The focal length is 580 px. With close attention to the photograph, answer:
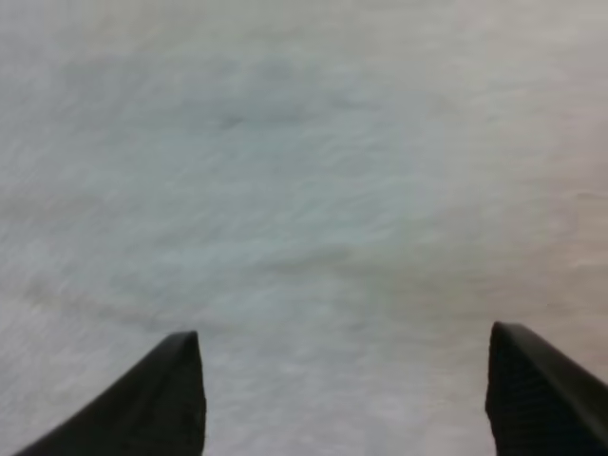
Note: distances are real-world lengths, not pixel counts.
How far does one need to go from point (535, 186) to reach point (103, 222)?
0.28m

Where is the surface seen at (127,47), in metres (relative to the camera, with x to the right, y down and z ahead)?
(-0.131, -0.136, 0.416)

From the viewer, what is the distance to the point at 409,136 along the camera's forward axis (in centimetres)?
38.6

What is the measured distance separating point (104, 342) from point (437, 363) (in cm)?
20.7

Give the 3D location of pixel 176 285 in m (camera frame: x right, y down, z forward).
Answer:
(-0.086, 0.031, 0.372)

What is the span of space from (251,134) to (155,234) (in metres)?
0.09

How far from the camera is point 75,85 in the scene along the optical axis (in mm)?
412

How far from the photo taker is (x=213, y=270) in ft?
1.22

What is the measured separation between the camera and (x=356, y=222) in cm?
37.5

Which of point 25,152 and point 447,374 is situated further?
point 25,152

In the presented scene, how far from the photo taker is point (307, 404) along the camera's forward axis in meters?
0.35

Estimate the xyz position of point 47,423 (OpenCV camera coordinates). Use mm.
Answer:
(-160, 114, 356)

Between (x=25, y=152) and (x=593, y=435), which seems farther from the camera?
(x=25, y=152)

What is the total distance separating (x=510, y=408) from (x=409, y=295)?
25.8 centimetres

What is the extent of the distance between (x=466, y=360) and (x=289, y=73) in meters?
0.22

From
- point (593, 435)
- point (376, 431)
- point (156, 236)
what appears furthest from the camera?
point (156, 236)

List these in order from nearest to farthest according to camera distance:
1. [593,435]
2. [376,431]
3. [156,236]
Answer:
[593,435], [376,431], [156,236]

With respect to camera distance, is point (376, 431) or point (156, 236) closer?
point (376, 431)

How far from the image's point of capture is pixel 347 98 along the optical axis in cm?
39.6

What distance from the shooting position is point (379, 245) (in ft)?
1.22

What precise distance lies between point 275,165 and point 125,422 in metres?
0.32

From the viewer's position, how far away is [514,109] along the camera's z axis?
386 millimetres

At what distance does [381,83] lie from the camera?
0.40 metres
